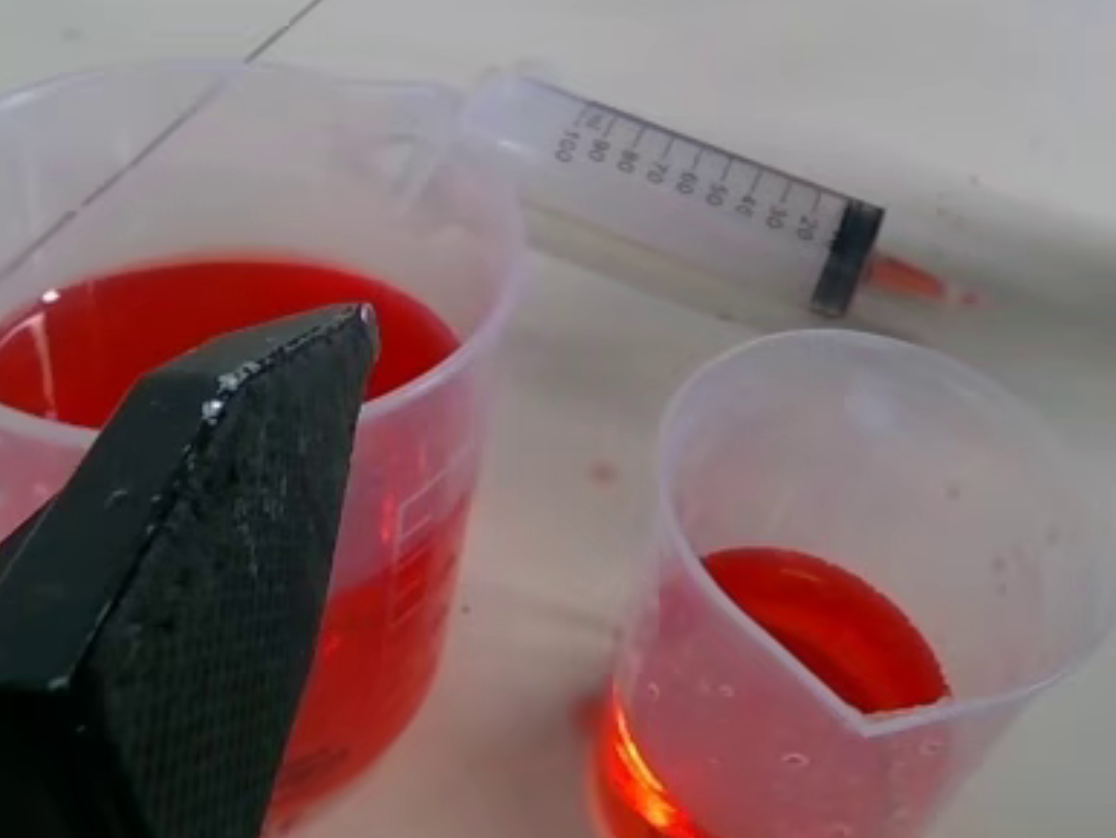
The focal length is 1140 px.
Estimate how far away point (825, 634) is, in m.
0.217
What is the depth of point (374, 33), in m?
0.426
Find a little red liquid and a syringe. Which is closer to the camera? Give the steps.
Little red liquid: at (65, 359), depth: about 19.1 cm
Syringe: at (654, 186), depth: about 35.3 cm
Depths: 19.1 < 35.3
Closer: little red liquid
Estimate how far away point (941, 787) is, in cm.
18.8
